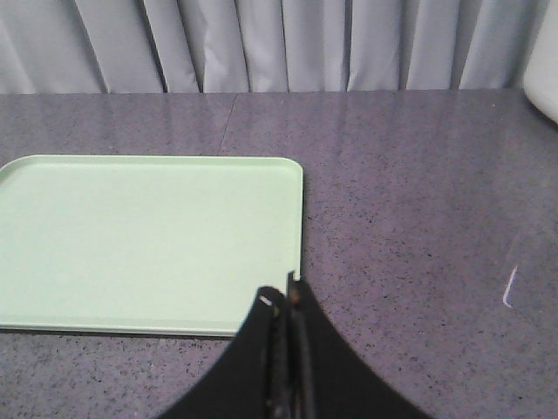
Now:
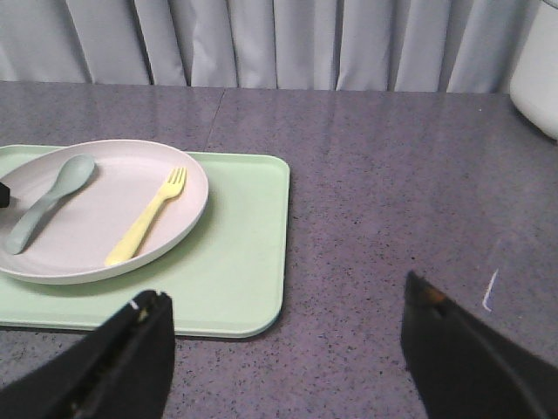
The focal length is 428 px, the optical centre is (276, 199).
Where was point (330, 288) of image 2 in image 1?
[346, 287]
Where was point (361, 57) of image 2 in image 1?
[371, 57]
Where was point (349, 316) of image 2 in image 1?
[366, 314]
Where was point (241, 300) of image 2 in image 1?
hidden
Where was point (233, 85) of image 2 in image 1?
[244, 89]
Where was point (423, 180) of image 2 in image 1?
[437, 177]
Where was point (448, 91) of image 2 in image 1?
[460, 88]
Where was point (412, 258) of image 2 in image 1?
[429, 255]
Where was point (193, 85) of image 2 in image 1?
[206, 91]
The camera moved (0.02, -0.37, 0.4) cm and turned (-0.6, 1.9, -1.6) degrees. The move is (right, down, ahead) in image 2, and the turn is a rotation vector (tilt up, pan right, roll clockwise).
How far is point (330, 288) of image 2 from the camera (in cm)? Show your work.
Same point in image 1: (346, 287)
Lens distortion: small
Without the rotation = (346, 287) rotated by (0.6, -1.9, 1.6) degrees = (329, 284)
Shift in y = 284 − 288 = -4 px, too small to triangulate
Estimated depth ≈ 37.9 cm
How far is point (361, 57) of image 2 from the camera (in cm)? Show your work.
Same point in image 1: (371, 57)
Lens distortion: small
Without the rotation = (371, 57) rotated by (0.6, -1.9, 1.6) degrees = (360, 56)
Shift in x = 360 − 361 = -1 px, too small to triangulate
Estimated depth ≈ 69.9 cm
